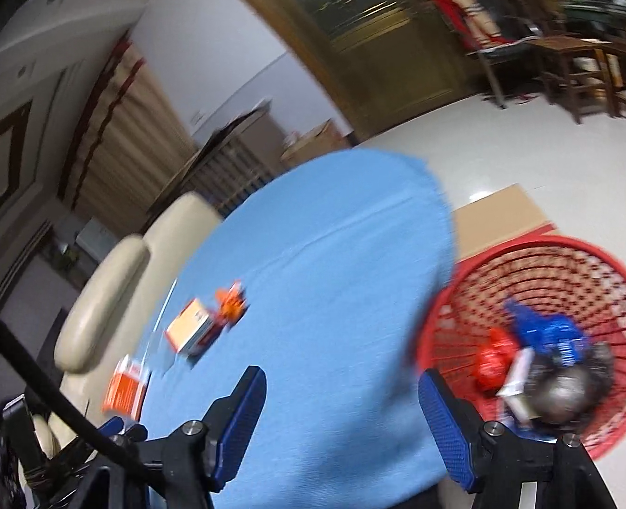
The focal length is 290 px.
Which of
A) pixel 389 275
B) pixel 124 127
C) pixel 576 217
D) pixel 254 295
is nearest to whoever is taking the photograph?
pixel 389 275

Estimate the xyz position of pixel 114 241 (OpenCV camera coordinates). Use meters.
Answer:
(-3.331, -0.334, 3.993)

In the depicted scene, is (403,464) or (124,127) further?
(124,127)

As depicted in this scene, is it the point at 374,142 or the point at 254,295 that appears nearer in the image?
the point at 254,295

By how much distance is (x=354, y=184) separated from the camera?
1.692 feet

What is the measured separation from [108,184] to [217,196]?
2.272 metres

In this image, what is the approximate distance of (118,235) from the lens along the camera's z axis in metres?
3.991

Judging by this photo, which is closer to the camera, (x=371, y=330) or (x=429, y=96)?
(x=371, y=330)

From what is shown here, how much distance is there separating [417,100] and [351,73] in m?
0.652

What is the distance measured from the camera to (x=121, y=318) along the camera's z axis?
77.0cm

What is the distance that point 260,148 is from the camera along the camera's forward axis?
2.283 metres

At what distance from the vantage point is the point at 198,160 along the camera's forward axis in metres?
2.297

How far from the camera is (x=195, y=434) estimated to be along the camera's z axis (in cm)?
6.6

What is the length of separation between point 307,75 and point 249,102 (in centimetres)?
63.7

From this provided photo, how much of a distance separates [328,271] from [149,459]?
33.0 cm

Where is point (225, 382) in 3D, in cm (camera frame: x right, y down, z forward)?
(-12.6, 17.4, 36.1)

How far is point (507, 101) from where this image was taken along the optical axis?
63.85 inches

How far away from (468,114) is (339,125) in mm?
1207

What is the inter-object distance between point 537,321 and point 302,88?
8.901 feet

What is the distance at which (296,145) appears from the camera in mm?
2462

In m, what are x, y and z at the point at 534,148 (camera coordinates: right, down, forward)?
(1.158, -0.629, 1.138)

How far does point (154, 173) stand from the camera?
316.9 centimetres

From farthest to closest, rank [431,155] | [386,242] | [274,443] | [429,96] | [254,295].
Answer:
[429,96], [431,155], [254,295], [386,242], [274,443]
